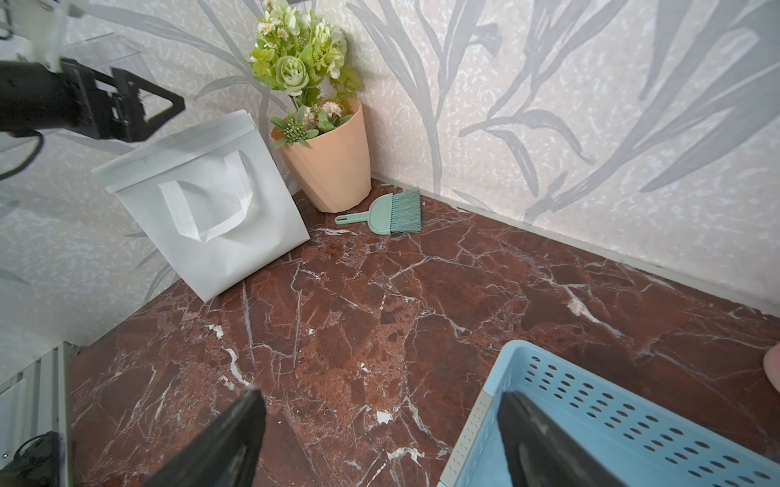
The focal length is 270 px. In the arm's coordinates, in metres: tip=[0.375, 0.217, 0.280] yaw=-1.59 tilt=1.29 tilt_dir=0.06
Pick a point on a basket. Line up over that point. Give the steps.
Basket: at (486, 416)
Where the gripper would land: below the image
Gap right in the image ≈ 0.053 m
Gap up in the image ≈ 0.051 m
Image right, in the arm's axes = (cos(yaw), sin(yaw)) = (cos(-1.59), sin(-1.59)) = (-0.019, -1.000)
Image up, in the arm's axes = (-sin(yaw), cos(yaw)) = (1.000, -0.019)
Move = gap right × image right + gap up × image up = 0.053 × (-0.019, -1.000) + 0.051 × (1.000, -0.019) = (0.050, -0.054) m
New position = tip + move = (0.375, 0.217) + (0.050, -0.054) = (0.425, 0.163) m
Length of the move = √(0.050² + (-0.054)²) = 0.074 m
Lined up already (within 0.02 m)? 0.074 ≥ 0.02, so no
